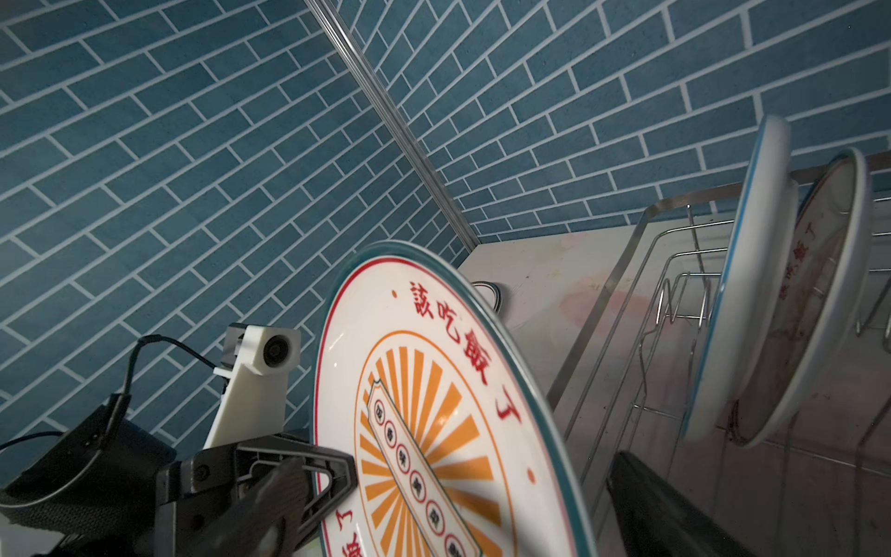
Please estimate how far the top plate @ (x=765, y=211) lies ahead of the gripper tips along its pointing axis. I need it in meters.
0.081m
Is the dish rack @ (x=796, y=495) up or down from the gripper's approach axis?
Down
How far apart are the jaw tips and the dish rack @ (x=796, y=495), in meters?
0.275m
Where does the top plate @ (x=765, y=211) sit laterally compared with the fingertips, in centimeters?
Right by 14.6cm
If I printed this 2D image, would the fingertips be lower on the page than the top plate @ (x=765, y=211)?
Yes
